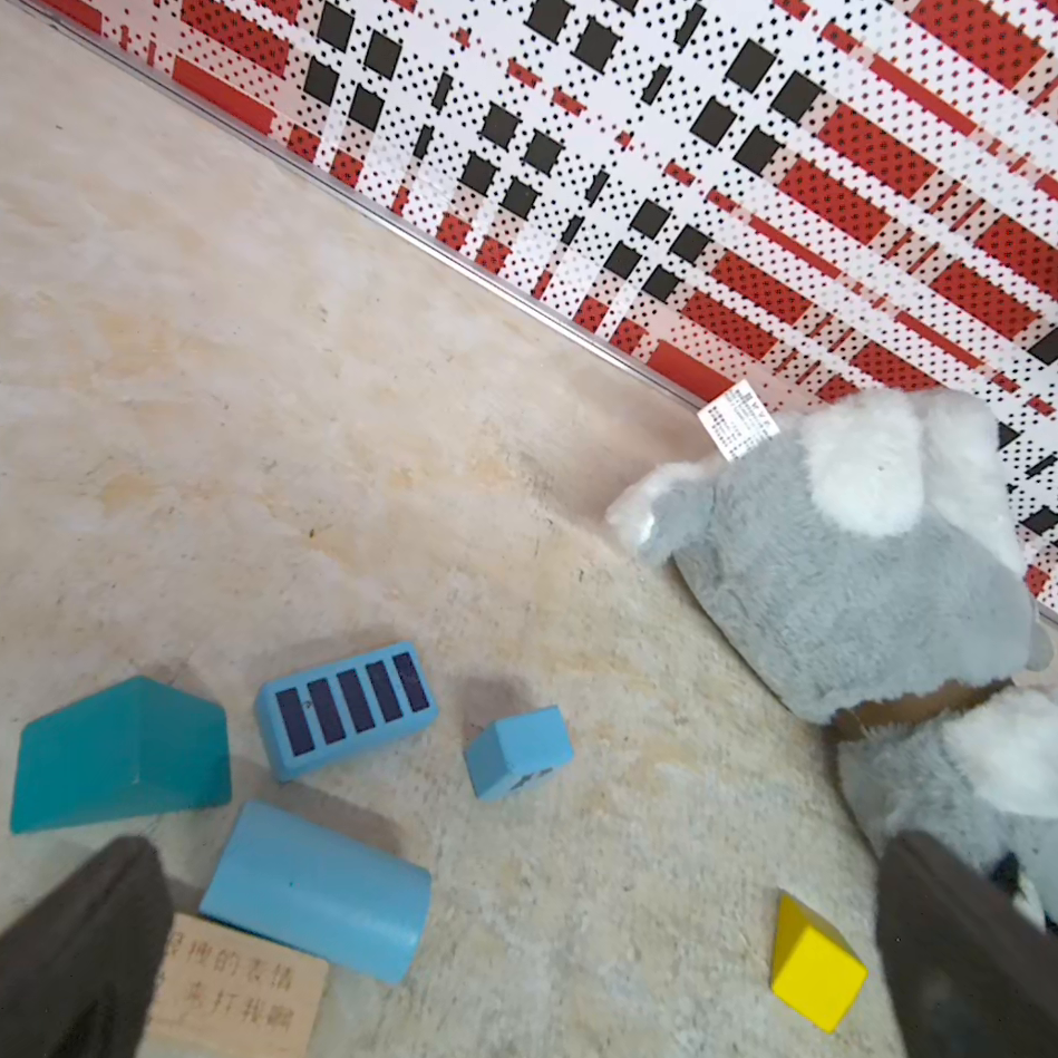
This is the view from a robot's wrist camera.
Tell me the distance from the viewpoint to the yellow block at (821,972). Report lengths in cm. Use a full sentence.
Seen from the camera, the yellow block at (821,972) lies at a depth of 28.2 cm.
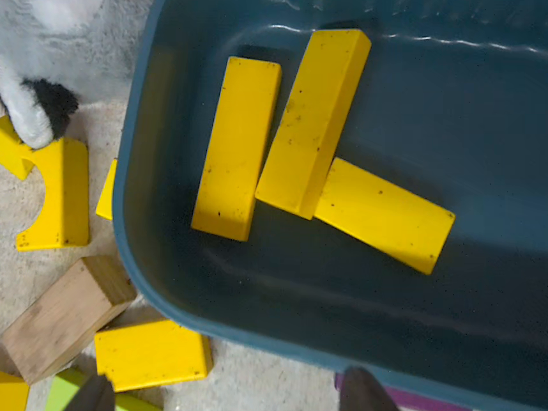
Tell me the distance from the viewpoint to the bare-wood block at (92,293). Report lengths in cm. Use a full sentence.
Seen from the camera, the bare-wood block at (92,293) lies at a depth of 21.7 cm.
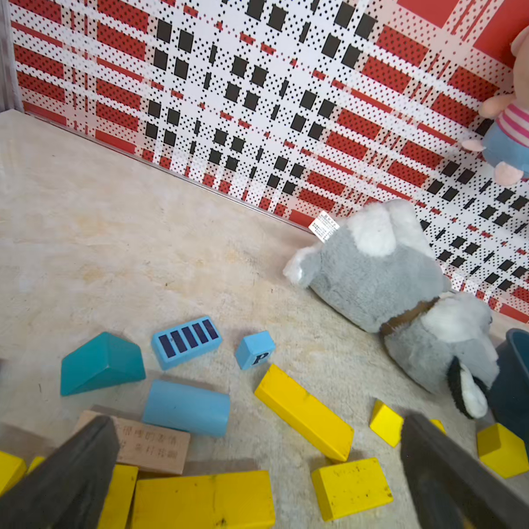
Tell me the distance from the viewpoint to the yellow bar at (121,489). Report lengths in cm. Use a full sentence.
Seen from the camera, the yellow bar at (121,489) lies at a depth of 18.0 cm.
